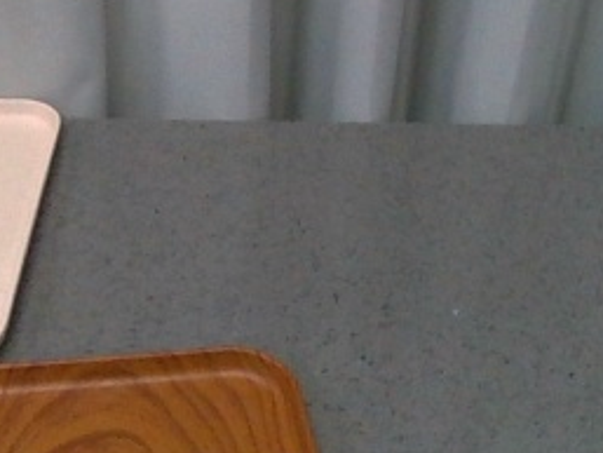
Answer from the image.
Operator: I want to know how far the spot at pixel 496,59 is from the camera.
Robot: 69.5cm
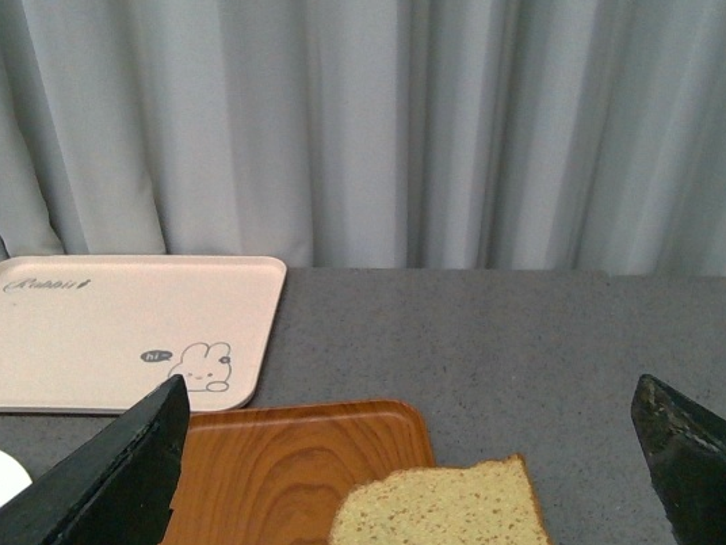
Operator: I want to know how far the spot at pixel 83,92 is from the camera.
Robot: 57.1cm
